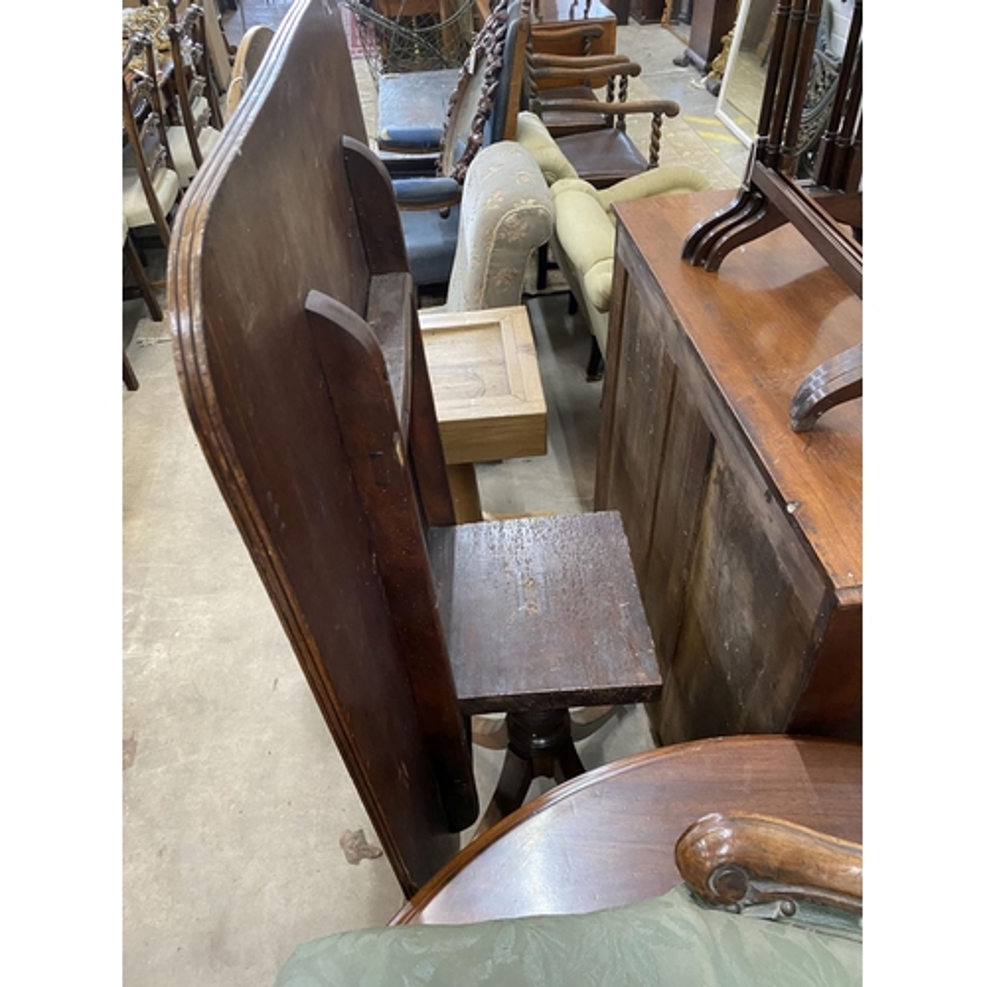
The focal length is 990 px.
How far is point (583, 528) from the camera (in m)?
1.62
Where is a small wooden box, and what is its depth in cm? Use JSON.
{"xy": [486, 383], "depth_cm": 214.0}
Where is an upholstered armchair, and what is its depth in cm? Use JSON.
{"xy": [593, 224], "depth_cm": 252.8}
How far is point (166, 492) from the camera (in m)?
2.75
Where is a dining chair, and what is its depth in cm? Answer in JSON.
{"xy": [145, 147], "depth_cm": 338.5}
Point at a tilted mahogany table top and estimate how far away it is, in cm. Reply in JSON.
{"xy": [640, 828], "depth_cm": 132.3}
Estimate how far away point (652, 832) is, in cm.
131.8
